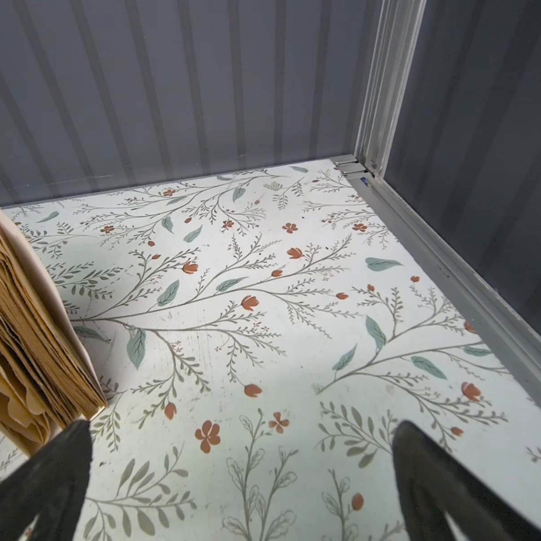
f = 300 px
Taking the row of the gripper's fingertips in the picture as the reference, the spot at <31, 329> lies above it.
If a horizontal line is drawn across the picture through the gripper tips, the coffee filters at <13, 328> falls above it.
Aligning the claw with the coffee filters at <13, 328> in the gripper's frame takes 5.2 inches to the left and 0.9 inches down.
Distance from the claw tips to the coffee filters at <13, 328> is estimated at 6.2 inches.
